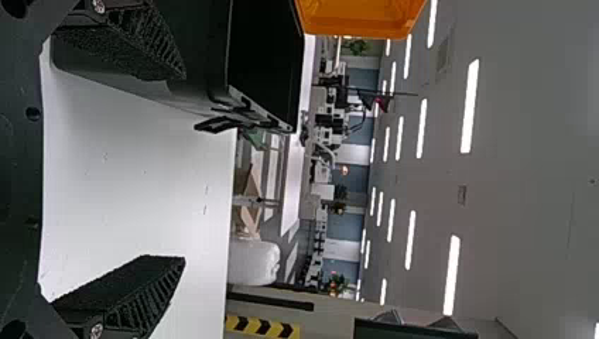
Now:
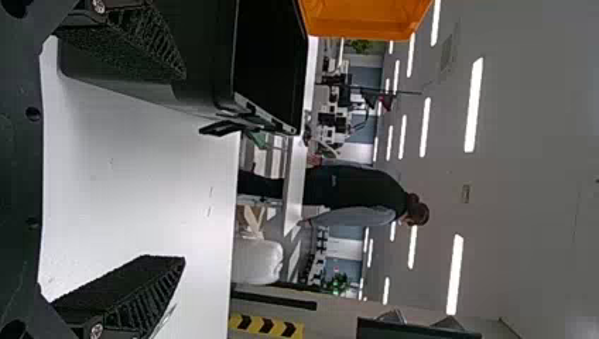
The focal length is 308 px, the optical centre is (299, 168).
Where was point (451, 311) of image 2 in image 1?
[448, 311]
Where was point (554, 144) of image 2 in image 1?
[549, 145]
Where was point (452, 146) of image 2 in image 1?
[449, 147]
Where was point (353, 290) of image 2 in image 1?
[351, 291]
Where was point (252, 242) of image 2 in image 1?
[249, 243]
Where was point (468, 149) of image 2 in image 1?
[464, 150]
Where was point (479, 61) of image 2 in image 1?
[475, 62]
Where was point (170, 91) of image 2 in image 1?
[165, 86]
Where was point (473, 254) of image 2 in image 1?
[470, 255]
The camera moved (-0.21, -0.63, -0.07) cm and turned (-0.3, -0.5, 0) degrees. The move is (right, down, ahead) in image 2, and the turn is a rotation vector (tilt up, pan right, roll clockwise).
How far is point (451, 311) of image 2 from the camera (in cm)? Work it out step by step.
In image 1: (448, 311)
Lens distortion: small
Corrected for the turn = (448, 311) rotated by (0.3, 0.5, 0) degrees = (451, 310)
Parallax in y = 310 - 311 = -1 px, too small to triangulate
Depth ≈ 411.2 cm
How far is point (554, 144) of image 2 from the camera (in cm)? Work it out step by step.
In image 1: (549, 145)
Lens distortion: small
Corrected for the turn = (549, 145) rotated by (0.3, 0.5, 0) degrees = (554, 143)
Parallax in y = 143 - 144 = -1 px, too small to triangulate
Depth ≈ 253.1 cm
